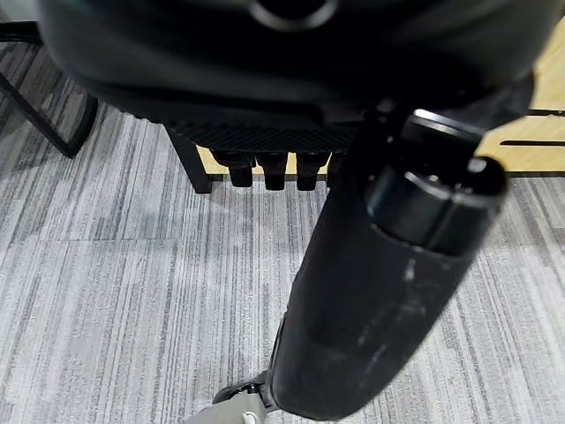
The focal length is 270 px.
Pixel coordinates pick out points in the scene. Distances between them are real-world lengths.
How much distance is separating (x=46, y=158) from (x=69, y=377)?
1.808 feet

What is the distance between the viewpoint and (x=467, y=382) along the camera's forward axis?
56.8 centimetres

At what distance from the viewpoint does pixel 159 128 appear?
2.520 feet

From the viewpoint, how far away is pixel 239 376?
1.767 feet

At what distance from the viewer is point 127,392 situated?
513 mm

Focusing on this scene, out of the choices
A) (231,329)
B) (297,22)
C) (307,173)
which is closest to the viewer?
(297,22)

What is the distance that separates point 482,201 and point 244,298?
598mm

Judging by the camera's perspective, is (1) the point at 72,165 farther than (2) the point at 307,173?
Yes

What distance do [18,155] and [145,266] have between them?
48.7 cm

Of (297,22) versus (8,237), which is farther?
(8,237)

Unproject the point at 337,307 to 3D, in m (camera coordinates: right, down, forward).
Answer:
(0.010, 0.021, 0.067)

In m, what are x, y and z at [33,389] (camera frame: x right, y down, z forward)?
(-0.504, 0.319, 0.500)

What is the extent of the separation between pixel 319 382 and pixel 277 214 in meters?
0.617

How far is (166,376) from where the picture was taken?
52.8 cm

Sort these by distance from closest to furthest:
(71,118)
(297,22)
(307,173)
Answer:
(297,22) < (307,173) < (71,118)

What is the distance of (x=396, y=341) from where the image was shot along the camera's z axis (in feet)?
0.212

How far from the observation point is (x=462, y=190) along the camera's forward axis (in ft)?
0.155

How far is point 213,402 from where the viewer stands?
0.512m

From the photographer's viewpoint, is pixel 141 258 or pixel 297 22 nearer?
pixel 297 22

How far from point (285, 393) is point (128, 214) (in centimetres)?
70.4

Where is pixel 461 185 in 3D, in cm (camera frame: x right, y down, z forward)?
(2.9, -0.7, 4.8)

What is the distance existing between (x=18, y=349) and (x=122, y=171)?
0.438m

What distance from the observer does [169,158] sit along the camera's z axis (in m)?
0.733
